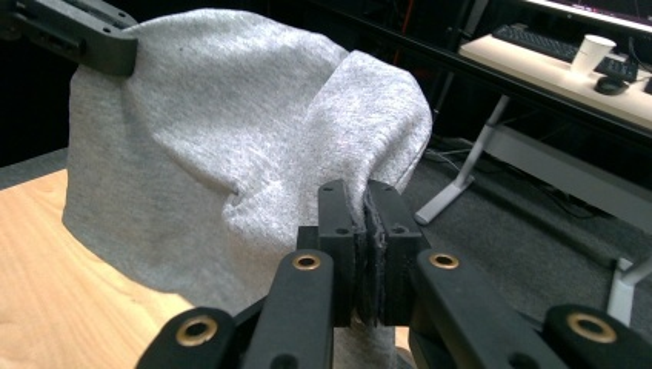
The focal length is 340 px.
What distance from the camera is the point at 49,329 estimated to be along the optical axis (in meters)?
0.35

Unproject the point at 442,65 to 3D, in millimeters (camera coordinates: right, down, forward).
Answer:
(319, -325, 910)

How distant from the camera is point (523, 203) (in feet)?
5.54

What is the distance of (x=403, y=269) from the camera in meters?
0.08

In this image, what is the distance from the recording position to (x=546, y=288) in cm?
131.0

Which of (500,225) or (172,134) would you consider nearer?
(172,134)

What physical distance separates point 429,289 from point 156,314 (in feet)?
1.30

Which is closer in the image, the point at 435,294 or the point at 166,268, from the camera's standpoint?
the point at 435,294

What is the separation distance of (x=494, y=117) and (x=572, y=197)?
76.0cm

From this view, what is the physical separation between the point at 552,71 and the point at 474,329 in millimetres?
1138

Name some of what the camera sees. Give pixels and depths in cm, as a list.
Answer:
- cloth [231,145]: 17.1 cm

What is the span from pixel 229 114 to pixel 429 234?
4.510 ft

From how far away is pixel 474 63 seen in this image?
87.5 centimetres

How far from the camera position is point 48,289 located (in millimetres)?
376

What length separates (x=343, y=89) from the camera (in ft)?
0.53

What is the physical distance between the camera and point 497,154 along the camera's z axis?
149.2cm

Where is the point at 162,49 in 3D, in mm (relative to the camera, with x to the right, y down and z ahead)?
(-84, -69, 172)

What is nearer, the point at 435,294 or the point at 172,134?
the point at 435,294
